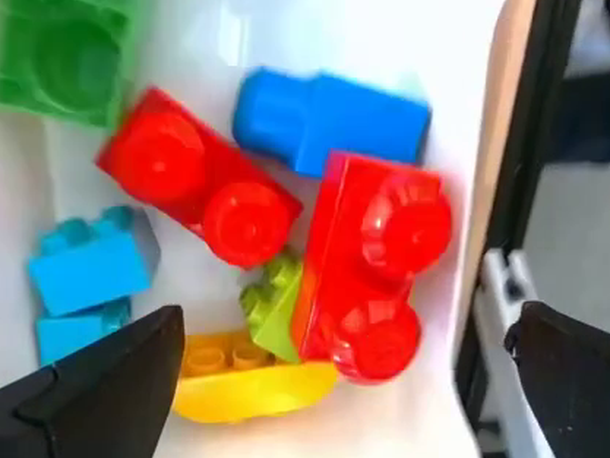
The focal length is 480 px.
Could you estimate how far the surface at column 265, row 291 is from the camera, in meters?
around 0.169 meters
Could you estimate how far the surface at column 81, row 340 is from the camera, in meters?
around 0.147 meters
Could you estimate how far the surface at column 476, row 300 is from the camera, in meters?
around 0.211 meters
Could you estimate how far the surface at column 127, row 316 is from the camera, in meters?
around 0.163 meters
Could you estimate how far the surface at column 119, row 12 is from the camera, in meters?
around 0.121 meters
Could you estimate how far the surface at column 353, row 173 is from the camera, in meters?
around 0.129 meters
